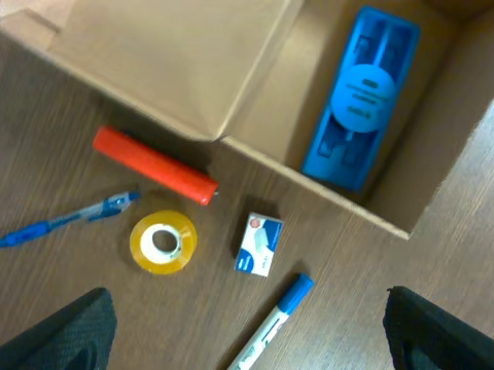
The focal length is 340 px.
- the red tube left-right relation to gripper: left
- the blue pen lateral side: left
